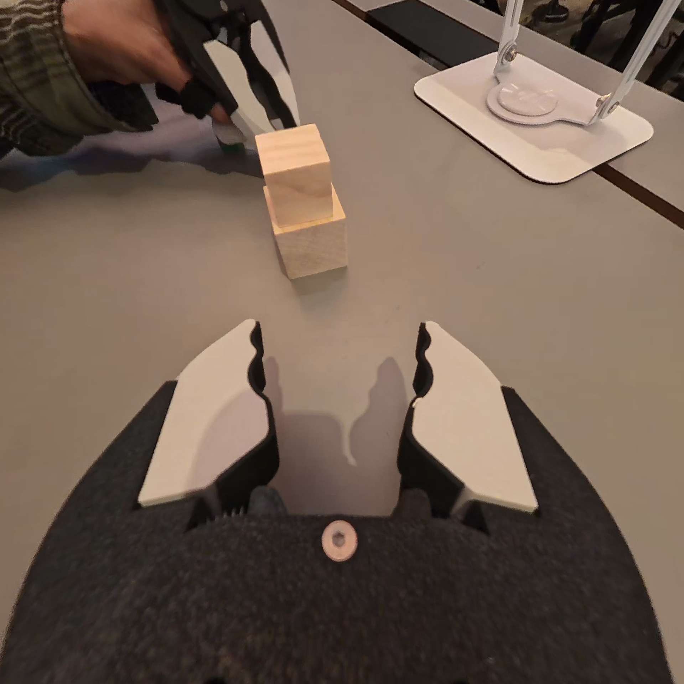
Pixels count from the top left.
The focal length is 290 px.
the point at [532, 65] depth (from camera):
36.1 centimeters
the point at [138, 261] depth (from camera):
25.4 centimeters
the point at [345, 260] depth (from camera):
23.7 centimeters
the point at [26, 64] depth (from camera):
22.3 centimeters
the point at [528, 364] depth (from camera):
20.0 centimeters
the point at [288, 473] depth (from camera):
17.6 centimeters
